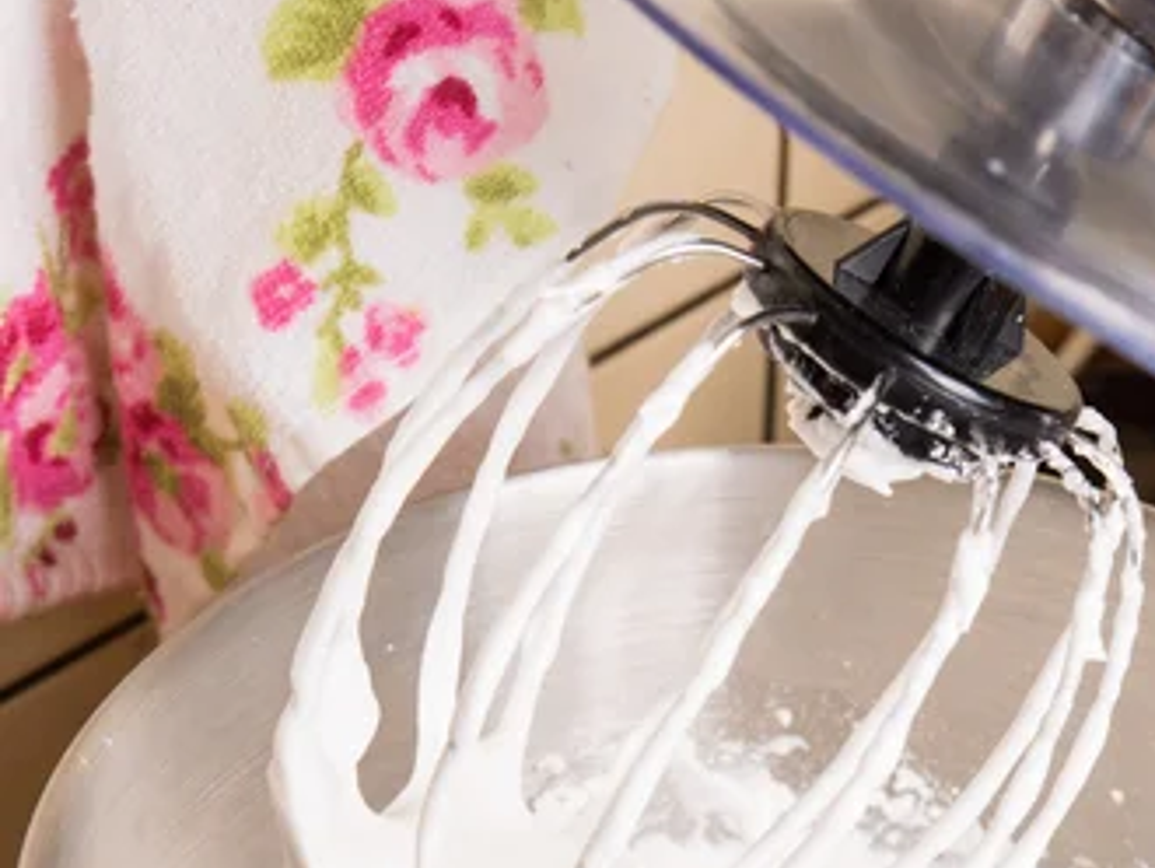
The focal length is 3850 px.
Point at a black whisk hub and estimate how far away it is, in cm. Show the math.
Pixel: (908, 341)
Edge pixels: (757, 246), (1065, 435)
Apparent size = √((1065 - 757)² + (435 - 246)²) = 361 px
Physical size ≈ 5.3 cm
Distance = focal length · physical size / apparent size = 3850 · 5.3 / 361 = 56.5 cm
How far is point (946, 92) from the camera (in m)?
0.53
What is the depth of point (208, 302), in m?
0.71
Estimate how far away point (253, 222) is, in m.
0.71
